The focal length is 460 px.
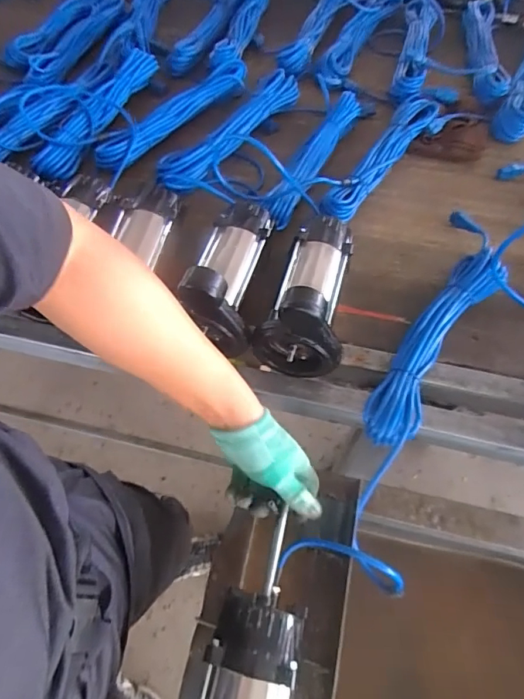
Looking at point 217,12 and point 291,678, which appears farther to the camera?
point 217,12

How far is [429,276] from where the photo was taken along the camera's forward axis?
734 mm

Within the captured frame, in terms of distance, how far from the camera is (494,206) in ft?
2.670

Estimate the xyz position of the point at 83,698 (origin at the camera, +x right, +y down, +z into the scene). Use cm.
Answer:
(-14.5, 28.3, 37.6)

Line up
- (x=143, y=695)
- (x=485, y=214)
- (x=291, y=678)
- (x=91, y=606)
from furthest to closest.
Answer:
(x=143, y=695), (x=485, y=214), (x=291, y=678), (x=91, y=606)

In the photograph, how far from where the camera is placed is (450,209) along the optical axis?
816 mm

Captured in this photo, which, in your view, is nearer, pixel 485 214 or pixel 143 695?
pixel 485 214

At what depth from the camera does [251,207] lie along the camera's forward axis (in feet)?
2.375

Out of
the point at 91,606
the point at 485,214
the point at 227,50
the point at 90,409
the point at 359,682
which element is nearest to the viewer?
the point at 91,606

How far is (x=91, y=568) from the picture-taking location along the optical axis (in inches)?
15.82

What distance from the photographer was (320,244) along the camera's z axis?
0.669 m

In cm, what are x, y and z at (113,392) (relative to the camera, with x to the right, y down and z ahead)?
(-48.3, 14.0, 150.2)

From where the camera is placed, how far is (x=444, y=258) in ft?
2.474

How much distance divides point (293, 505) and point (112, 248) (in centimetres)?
31.1

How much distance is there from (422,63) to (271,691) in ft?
3.496

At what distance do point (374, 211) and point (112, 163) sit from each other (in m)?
0.487

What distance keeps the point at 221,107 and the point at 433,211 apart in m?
0.481

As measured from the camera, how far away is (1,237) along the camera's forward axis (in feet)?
0.982

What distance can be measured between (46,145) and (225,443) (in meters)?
0.669

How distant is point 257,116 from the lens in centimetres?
90.7

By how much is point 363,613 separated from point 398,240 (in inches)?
23.96

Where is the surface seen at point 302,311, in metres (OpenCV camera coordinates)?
(0.047, -0.045, 0.545)

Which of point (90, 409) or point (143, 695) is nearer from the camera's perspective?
point (143, 695)
